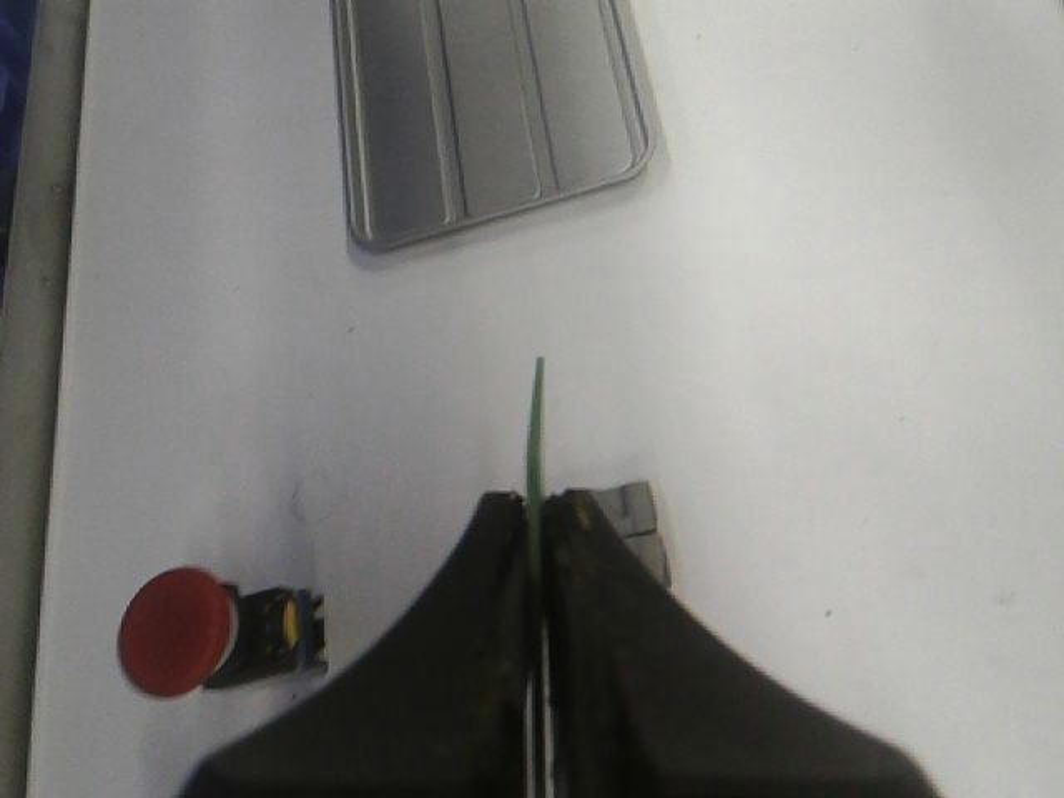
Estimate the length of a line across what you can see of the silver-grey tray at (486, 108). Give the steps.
Real size ~ 15.1 cm
Edge pixels: (343, 125), (648, 102)
Size in pixels = sqrt((648 - 343)**2 + (125 - 102)**2) = 306 px
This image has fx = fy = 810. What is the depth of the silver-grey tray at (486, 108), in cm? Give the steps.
Distance from the camera = focal length * real size / size in pixels = 810 * 15.1 / 306 = 40.0 cm
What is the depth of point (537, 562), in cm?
11.5
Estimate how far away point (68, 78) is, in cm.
46.0
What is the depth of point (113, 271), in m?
0.417
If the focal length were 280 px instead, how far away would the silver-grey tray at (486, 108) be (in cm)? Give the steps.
Distance from the camera = focal length * real size / size in pixels = 280 * 15.1 / 306 = 13.8 cm
